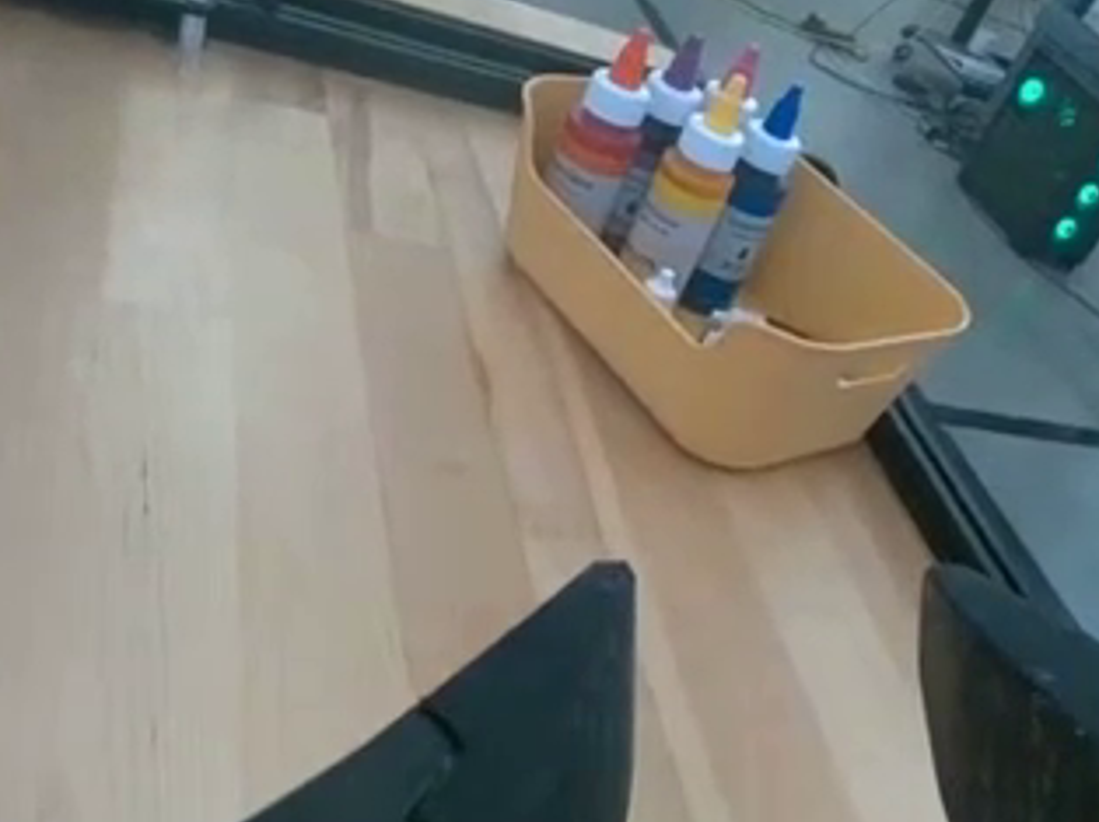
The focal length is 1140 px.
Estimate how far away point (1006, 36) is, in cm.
412.3
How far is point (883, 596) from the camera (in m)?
0.463
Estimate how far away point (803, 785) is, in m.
0.369
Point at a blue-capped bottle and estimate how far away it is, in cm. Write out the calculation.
Position in the image: (771, 134)
Opposite edges: (705, 314), (797, 87)
Size in the image = √((797 − 705)² + (314 − 87)²) = 245 px
Physical size ≈ 11.6 cm
Depth = focal length × physical size / size in the image = 1140 × 11.6 / 245 = 54.0 cm
